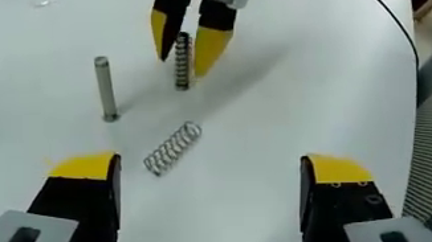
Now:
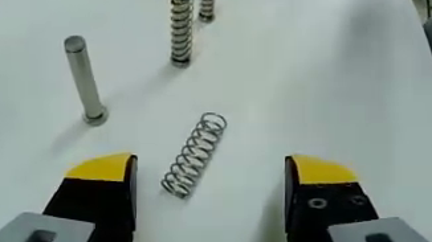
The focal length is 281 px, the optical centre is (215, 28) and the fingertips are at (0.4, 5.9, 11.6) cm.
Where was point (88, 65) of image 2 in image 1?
[109, 79]
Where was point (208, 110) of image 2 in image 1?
[190, 120]
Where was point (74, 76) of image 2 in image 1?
[98, 83]
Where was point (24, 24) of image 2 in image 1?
[65, 44]
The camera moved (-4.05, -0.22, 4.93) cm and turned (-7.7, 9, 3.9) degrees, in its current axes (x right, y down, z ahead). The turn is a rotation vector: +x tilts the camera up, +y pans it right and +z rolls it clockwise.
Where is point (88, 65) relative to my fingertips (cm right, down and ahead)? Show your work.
Match in image 1: (109, 79)
Lens distortion: large, but it has little effect on this depth
With the camera's turn undone = (109, 79) rotated by (7.7, -9, -3.9) degrees = (60, 52)
Shift in x = 60 - 88 = -28 px
Pixels from centre = 60 - 215 = -155 px
Depth = (focal length × move right - pixels from centre × move ahead) / shift = (281 × (-4.05) - (-155) × 4.93) / (-28) = (-1138.05 - (-764.15)) / (-28) = -373.9 / (-28) = 13.4 cm
Right of the camera ≈ -6.6 cm
Down from the camera ≈ 1.9 cm
From the fingertips = (right, down, depth) - fingertips = (-6.6, 1.9, 13.4) - (0.4, 5.9, 11.6) = (-7.0, -4.0, 1.8) cm
Between the fingers? no
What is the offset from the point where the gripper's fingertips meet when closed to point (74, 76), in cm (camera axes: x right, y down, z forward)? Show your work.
Match in image 1: (98, 83)
Lens distortion: too large to triangulate
Depth by eye ≈ 13.5 cm
Right of the camera ≈ -7.5 cm
Down from the camera ≈ 2.5 cm
From the fingertips = (right, down, depth) - fingertips = (-7.5, 2.5, 13.5) - (0.4, 5.9, 11.6) = (-7.9, -3.4, 1.9) cm
Between the fingers? no
